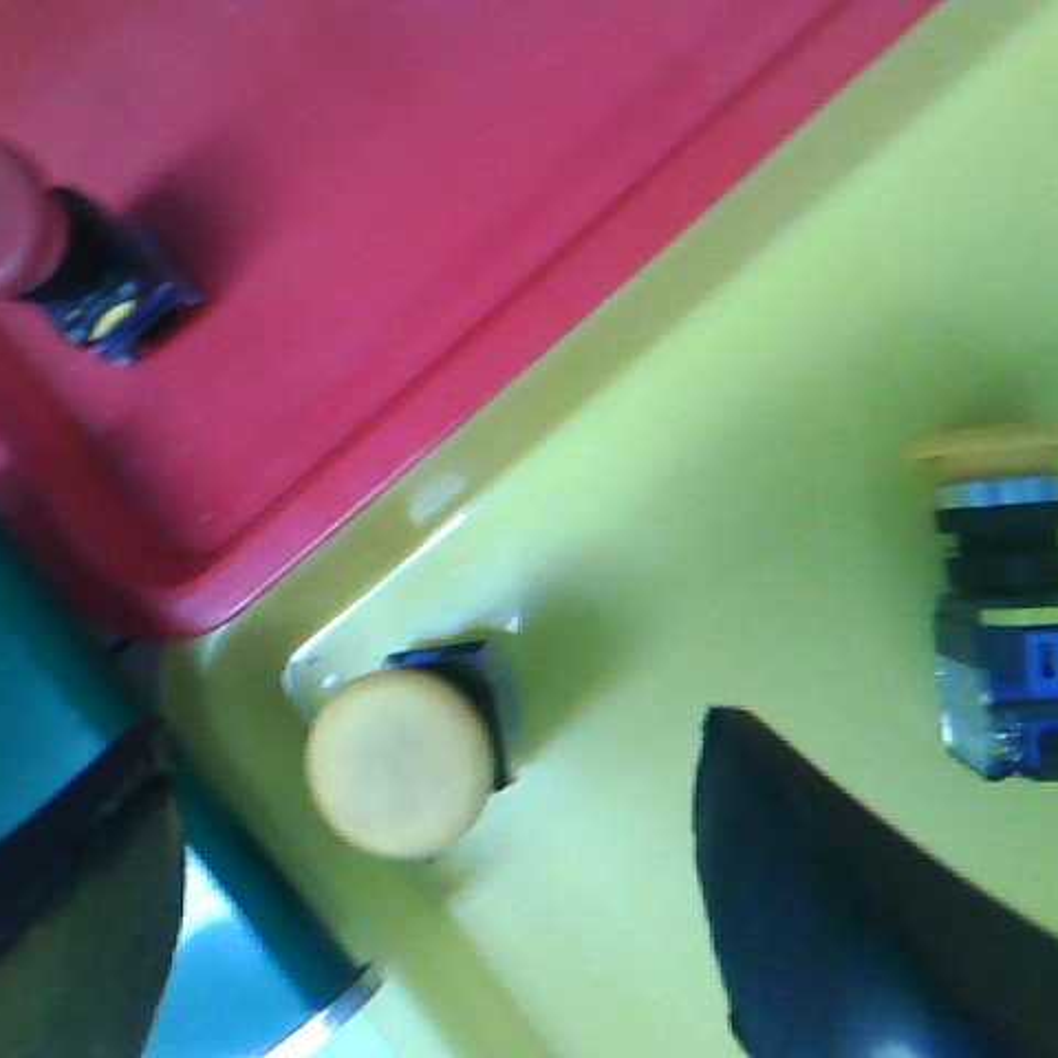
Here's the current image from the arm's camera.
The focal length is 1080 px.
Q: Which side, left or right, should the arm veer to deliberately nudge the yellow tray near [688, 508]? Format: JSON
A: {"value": "right"}
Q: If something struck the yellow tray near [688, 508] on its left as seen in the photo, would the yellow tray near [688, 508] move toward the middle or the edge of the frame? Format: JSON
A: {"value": "the edge"}
